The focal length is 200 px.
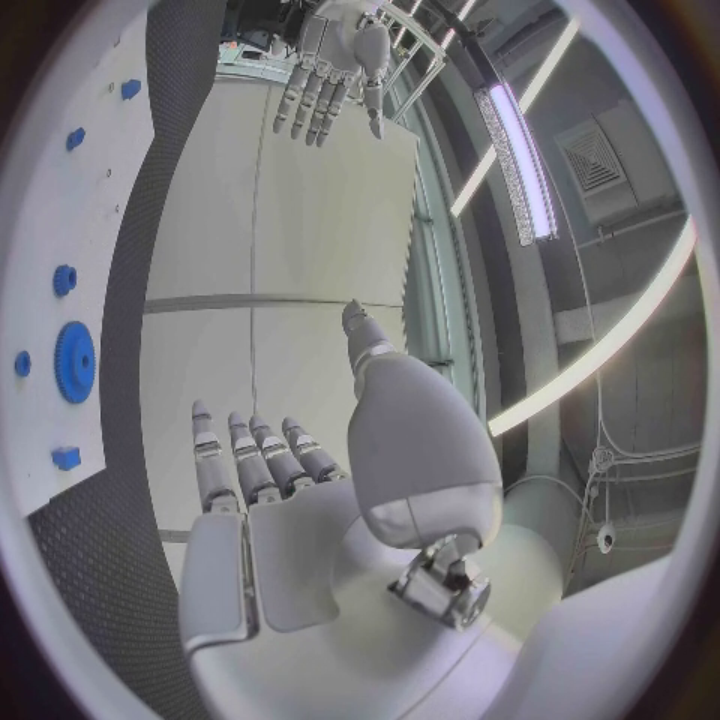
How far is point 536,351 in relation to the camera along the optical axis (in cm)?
142.3

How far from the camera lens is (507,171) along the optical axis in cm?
35.5

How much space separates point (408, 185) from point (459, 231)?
1.036m

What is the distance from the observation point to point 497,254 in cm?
165.6

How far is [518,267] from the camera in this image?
1499 mm

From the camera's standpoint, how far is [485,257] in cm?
177.5

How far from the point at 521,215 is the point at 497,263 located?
173.6 cm

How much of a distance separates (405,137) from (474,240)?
129.1 centimetres

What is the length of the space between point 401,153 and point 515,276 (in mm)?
1432

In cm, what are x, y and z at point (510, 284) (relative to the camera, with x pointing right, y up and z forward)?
(154.0, 59.2, 158.5)

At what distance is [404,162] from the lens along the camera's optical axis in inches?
41.31

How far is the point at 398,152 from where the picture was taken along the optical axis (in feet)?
3.290

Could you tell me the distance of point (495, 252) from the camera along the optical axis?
5.462 feet

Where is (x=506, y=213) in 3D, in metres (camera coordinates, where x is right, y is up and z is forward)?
(1.524, 1.167, 1.484)

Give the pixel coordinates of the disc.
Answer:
(72, 362)
